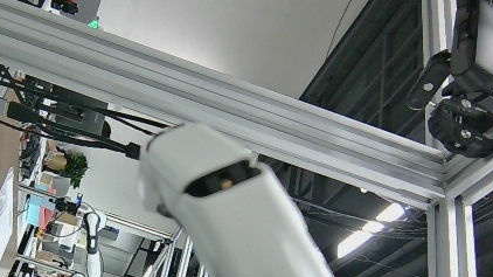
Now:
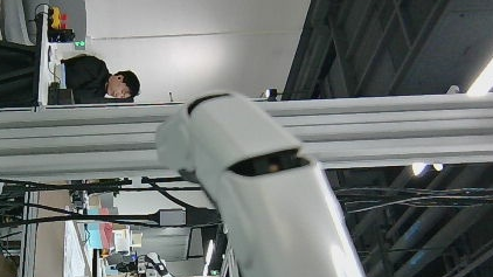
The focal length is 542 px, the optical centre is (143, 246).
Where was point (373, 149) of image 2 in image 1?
[191, 109]
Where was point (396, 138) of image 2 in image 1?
[215, 109]
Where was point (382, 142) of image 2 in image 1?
[202, 107]
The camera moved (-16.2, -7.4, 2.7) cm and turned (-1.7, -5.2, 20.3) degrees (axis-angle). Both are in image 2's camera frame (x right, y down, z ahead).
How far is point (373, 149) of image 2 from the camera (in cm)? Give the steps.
In image 1: (191, 109)
Lens distortion: small
With the camera's turn undone = (191, 109) rotated by (1.7, 5.2, -20.3) degrees = (186, 74)
Disparity in x = 186 - 373 = -187 px
Pixels from centre = 186 - 143 = 43 px
Depth = (focal length × move right - pixels from centre × move ahead) / disparity = (542 × (-16.2) - 43 × 2.7) / (-187) = (-8780.4 - 116.1) / (-187) = -8896.5 / (-187) = 47.6 cm
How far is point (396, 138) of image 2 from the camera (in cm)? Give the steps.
In image 1: (215, 109)
Lens distortion: small
With the camera's turn undone = (215, 109) rotated by (1.7, 5.2, -20.3) degrees = (209, 65)
Disparity in x = 209 - 396 = -187 px
Pixels from centre = 209 - 143 = 66 px
Depth = (focal length × move right - pixels from centre × move ahead) / disparity = (542 × (-16.2) - 66 × 2.7) / (-187) = (-8780.4 - 178.2) / (-187) = -8958.6 / (-187) = 47.9 cm
